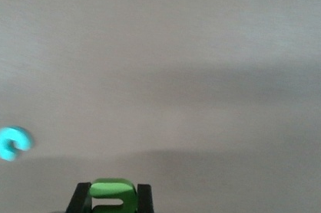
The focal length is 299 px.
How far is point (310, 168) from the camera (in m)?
0.243
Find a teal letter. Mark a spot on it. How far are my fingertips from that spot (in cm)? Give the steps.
Where the fingertips would meet: pixel (113, 209), depth ≈ 16.4 cm
Teal letter: pixel (10, 144), depth ≈ 23.0 cm
Forward = object depth − fingertip depth = 23.0 − 16.4 = 6.6 cm
Right of the fingertips ≈ -8.4 cm
Down from the fingertips ≈ -2.6 cm
Distance = √(forward² + right² + down²) = √(6.6² + (-8.4)² + (-2.6)²) = 11.0 cm
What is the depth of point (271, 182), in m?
0.243
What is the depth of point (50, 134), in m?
0.233
